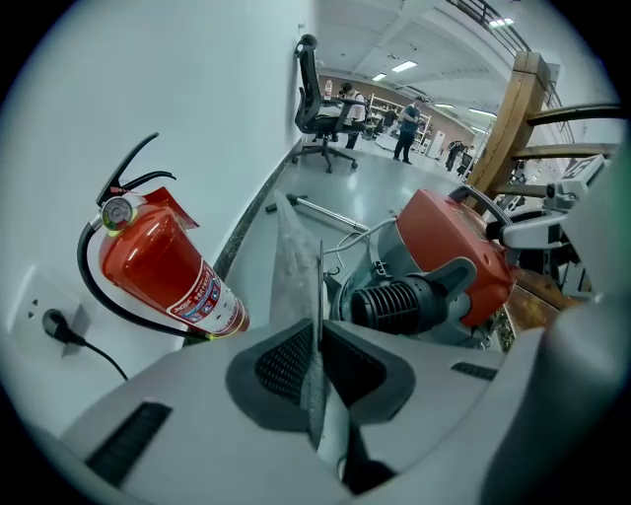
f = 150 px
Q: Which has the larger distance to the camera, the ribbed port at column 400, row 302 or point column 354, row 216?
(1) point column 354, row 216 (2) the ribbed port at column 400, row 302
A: 1
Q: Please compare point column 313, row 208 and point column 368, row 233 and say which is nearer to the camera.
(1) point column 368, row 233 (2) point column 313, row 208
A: 1
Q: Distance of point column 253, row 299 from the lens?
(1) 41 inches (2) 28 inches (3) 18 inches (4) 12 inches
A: 3
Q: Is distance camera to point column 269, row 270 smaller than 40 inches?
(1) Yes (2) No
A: 1
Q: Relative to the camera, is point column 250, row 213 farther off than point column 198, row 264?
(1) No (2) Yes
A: 2
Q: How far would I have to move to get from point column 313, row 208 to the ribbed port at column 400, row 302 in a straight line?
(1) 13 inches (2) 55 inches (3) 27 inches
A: 3
